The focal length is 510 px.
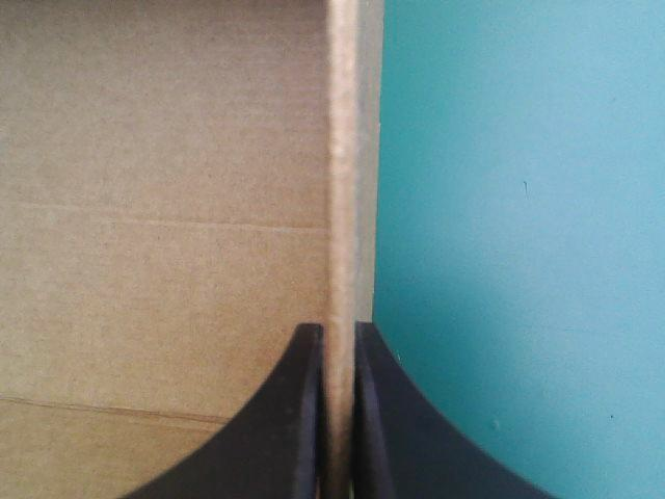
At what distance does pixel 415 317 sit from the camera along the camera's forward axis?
379 millimetres

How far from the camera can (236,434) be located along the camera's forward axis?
7.4 centimetres

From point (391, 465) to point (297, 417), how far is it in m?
0.02

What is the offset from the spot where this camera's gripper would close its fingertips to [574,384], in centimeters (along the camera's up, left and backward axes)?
(-6.9, -15.4, -20.9)

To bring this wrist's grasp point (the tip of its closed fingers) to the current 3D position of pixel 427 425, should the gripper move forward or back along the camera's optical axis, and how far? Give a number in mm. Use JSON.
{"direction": "back", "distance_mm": 45}

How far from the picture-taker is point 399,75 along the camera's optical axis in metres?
0.45

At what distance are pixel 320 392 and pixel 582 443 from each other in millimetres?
295

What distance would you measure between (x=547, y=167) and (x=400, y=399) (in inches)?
13.25

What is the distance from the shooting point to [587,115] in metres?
0.38

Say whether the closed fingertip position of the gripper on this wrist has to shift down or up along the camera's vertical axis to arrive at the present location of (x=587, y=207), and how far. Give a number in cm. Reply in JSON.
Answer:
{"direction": "up", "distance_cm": 4.5}

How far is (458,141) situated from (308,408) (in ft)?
1.18

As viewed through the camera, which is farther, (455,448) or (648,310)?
(648,310)

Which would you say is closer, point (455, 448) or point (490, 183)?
point (455, 448)

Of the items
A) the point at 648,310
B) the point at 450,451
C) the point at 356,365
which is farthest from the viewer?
the point at 648,310

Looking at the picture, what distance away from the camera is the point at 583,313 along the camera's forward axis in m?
0.34

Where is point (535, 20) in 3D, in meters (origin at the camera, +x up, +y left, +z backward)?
(0.167, -0.166, -0.421)

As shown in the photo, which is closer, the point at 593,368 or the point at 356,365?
the point at 356,365

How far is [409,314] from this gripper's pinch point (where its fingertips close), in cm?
26.8

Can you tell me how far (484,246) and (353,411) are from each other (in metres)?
0.30

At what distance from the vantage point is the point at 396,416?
0.263 feet

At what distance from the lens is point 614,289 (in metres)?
0.34

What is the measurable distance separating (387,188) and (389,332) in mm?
116

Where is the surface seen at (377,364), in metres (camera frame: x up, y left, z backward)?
(-0.026, -0.009, -0.097)

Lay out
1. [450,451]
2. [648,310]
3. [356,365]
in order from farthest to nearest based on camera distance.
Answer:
[648,310], [356,365], [450,451]

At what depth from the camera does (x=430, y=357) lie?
1.203ft

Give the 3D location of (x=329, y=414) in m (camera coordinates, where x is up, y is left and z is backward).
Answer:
(-0.036, 0.000, -0.099)

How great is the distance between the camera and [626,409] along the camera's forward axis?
1.044ft
